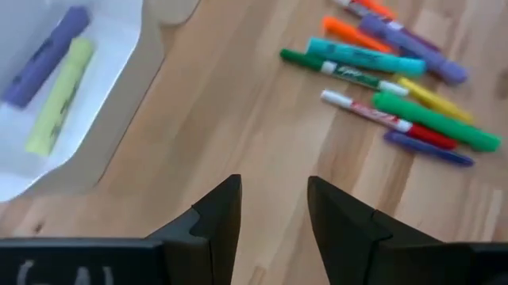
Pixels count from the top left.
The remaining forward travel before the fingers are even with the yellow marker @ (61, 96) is 15.3cm.
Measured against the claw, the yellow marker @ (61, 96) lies left.
